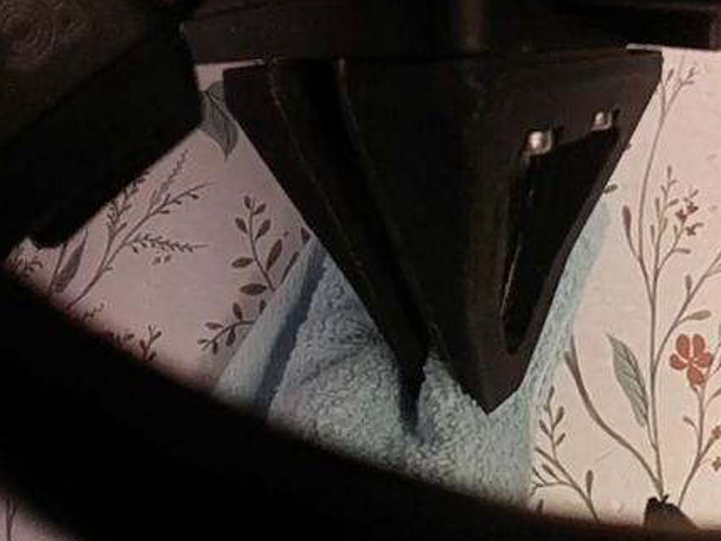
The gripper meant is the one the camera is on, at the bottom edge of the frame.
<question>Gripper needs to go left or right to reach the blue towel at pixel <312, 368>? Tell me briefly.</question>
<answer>It's left for the blue towel at pixel <312, 368>.</answer>
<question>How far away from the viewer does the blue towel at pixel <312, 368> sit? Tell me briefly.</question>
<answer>Close to 123 mm.</answer>
